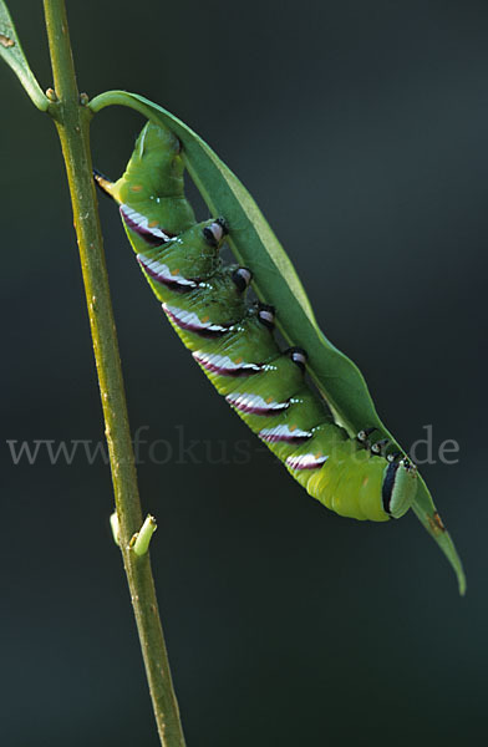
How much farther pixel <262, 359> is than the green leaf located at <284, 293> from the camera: 1.1 inches.
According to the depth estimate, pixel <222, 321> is 8.0 inches from the camera.
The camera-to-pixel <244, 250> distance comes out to 7.0 inches.
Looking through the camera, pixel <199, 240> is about 7.8 inches away.
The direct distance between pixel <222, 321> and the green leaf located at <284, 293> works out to 1.1 inches.
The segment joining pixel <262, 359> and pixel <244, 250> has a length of 1.2 inches.
